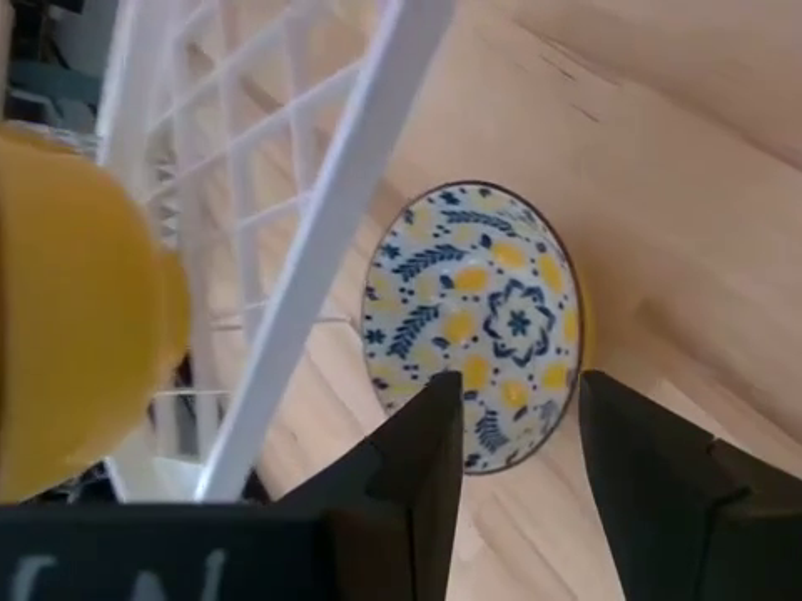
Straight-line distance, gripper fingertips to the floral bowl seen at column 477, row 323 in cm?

~16.7 cm

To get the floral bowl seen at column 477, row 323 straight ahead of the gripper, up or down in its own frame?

down

